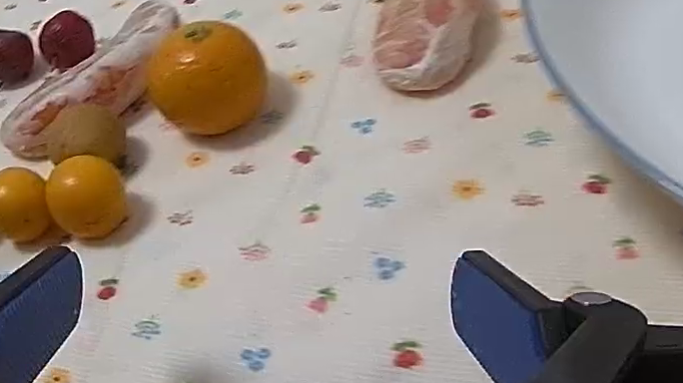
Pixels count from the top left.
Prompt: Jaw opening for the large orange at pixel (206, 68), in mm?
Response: 39 millimetres

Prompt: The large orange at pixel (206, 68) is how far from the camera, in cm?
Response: 23.3 centimetres

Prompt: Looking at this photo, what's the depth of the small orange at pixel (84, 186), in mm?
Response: 214 millimetres

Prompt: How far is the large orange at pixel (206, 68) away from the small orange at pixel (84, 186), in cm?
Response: 5.3 centimetres

